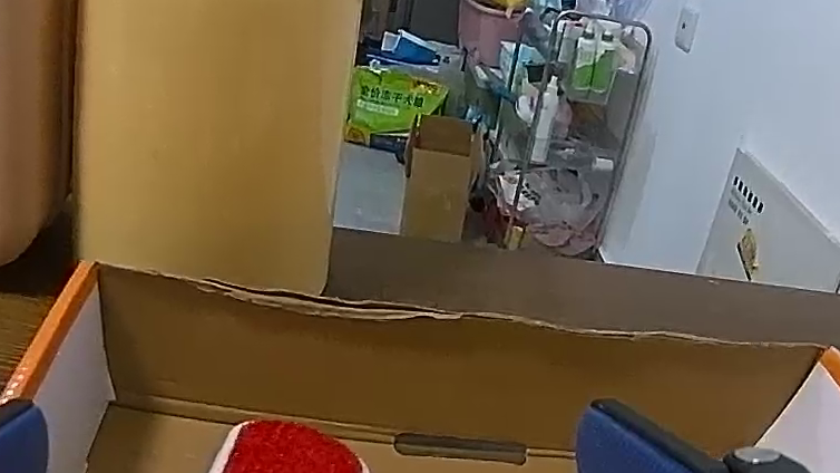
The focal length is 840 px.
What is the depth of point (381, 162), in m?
2.64
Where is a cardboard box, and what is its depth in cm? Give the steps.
Pixel: (443, 155)
Edge pixels: (405, 173), (473, 183)
Span in the image = sqrt((473 - 405)**2 + (183 - 173)**2) = 69 px
Actual span ~ 17.1 cm
Depth = focal length * actual span / span in the image = 840 * 17.1 / 69 = 208.2 cm
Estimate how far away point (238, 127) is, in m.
0.38
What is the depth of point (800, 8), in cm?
122.1
